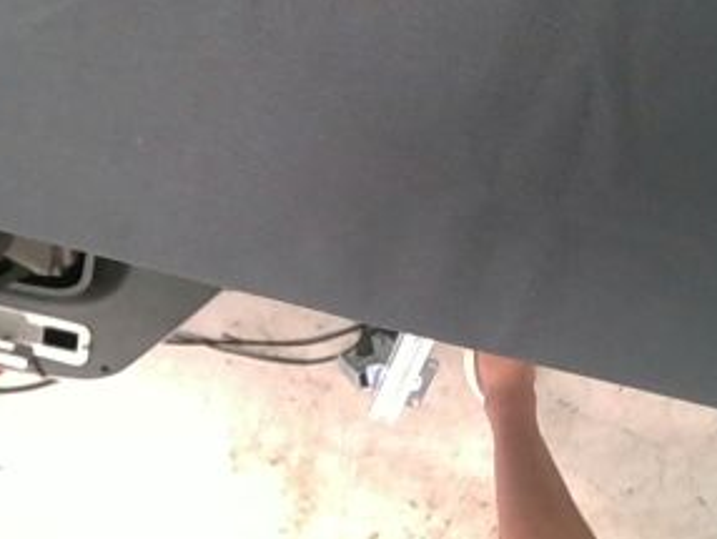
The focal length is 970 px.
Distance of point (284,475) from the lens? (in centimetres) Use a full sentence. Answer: Point (284,475) sits 154.3 cm from the camera.
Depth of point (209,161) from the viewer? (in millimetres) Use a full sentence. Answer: Looking through the camera, point (209,161) is about 239 mm away.
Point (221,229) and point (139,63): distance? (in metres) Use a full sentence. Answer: From point (221,229) to point (139,63) it is 0.049 m.
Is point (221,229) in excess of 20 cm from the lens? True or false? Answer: True
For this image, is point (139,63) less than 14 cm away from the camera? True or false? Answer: False
